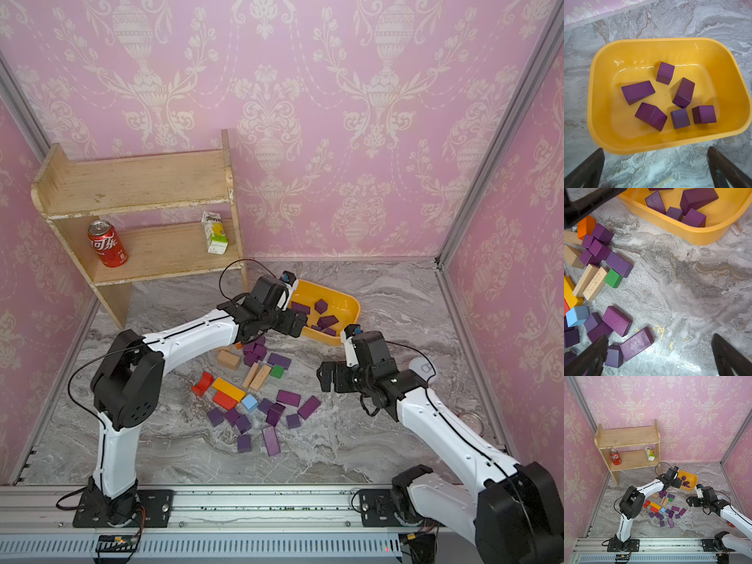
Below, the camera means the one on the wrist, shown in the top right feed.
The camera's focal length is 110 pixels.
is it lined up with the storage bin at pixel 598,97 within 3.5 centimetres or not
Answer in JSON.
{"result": false}

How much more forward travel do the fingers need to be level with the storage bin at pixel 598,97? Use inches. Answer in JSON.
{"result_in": 3.0}

